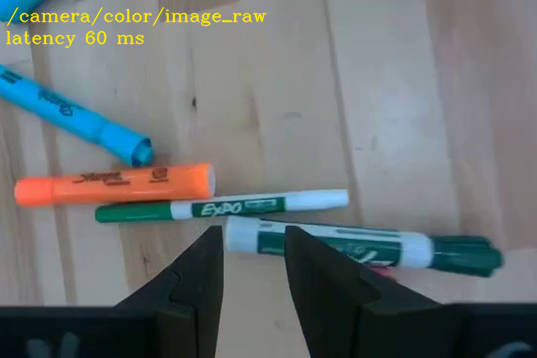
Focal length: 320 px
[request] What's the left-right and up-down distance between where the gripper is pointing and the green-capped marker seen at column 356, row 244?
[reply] 5.0 cm to the right, 2.2 cm down
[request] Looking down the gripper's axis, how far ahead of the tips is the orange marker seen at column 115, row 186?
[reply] 6.4 cm
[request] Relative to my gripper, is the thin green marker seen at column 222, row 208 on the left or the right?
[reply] left
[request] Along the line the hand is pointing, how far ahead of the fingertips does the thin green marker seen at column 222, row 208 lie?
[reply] 5.5 cm
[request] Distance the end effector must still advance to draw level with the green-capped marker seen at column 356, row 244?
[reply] 3.1 cm
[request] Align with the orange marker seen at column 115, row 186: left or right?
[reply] left
